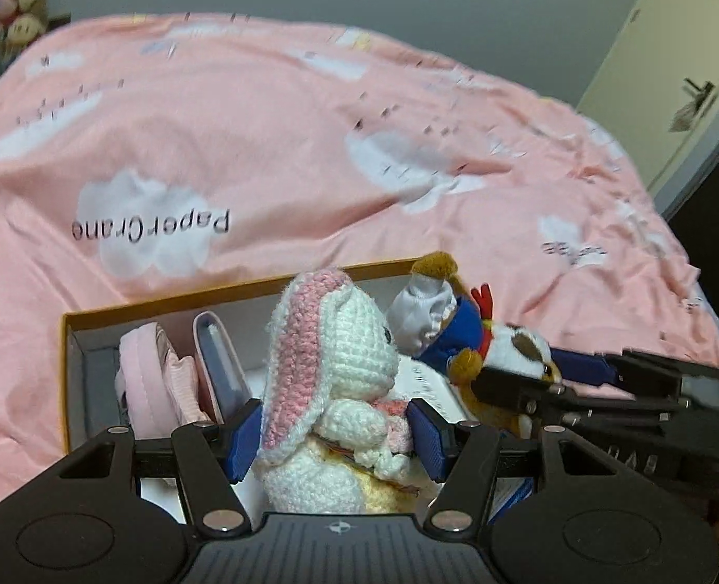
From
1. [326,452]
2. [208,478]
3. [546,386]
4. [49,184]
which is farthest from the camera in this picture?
[49,184]

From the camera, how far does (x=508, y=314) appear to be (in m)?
0.398

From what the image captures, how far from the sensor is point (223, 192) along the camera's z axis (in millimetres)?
340

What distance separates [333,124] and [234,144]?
15.0 centimetres

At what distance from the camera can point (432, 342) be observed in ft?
0.647

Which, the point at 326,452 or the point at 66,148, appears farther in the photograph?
the point at 66,148

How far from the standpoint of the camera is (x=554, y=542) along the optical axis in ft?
0.156

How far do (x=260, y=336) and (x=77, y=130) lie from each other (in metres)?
0.277

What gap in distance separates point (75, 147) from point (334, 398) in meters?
0.333

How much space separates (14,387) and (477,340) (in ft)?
1.005

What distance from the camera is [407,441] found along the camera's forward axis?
0.420ft

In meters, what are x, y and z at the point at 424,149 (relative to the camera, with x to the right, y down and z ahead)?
(0.093, -0.201, 0.529)

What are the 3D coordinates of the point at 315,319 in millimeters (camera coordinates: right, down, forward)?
(-15, 10, 135)

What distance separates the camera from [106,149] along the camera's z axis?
0.940 feet

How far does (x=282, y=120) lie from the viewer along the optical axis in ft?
1.341

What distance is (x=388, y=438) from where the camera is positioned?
12.9 centimetres

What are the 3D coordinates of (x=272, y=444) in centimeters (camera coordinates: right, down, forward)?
(-2.8, 5.0, 12.1)

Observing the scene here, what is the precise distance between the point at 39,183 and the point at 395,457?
0.352m

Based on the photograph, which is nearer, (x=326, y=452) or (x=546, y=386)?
(x=326, y=452)

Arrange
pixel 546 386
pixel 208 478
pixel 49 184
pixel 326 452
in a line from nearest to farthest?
pixel 208 478
pixel 326 452
pixel 546 386
pixel 49 184

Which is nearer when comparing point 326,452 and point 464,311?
point 326,452

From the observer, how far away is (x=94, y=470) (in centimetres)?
7.1

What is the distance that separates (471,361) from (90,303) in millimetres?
284
